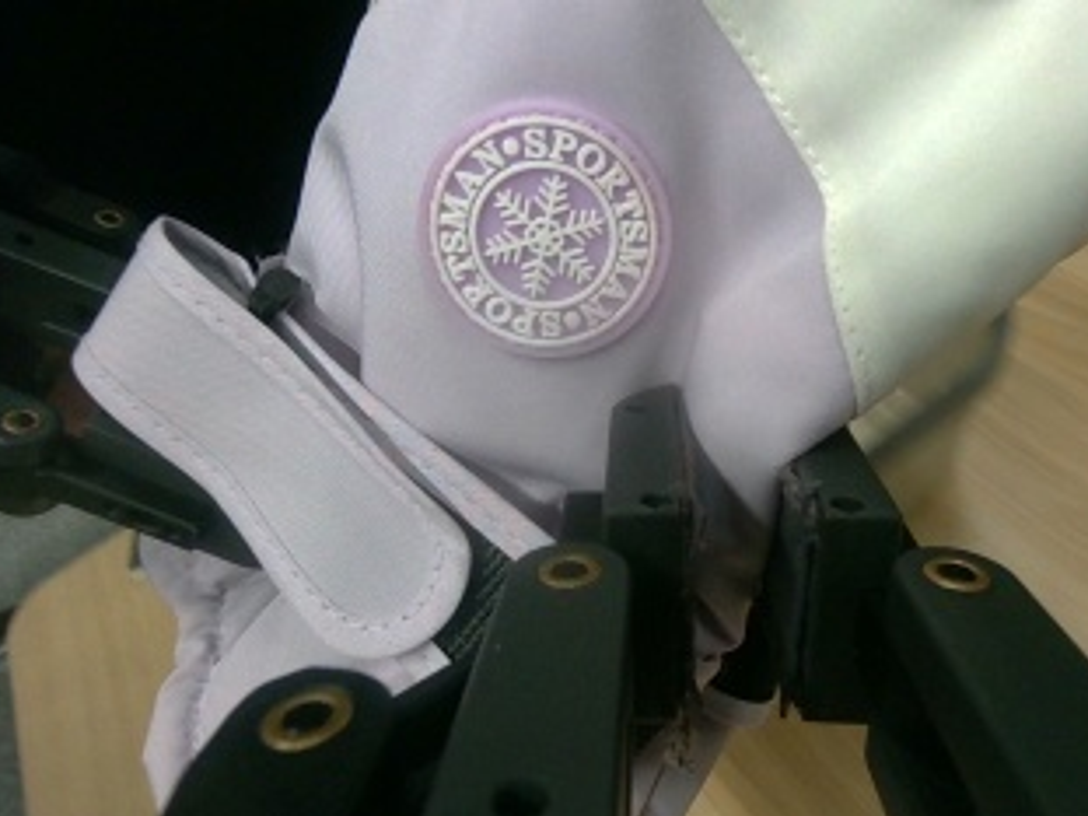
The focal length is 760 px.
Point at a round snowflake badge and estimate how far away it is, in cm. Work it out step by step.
Pixel: (544, 211)
Edges: (545, 110), (545, 351)
Span in pixels = 351 - 110 = 241 px
Actual span ~ 2.5 cm
Depth = focal length * actual span / span in pixels = 760 * 2.5 / 241 = 7.9 cm
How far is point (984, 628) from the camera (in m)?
0.064
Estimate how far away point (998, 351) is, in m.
0.341
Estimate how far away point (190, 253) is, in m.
0.096
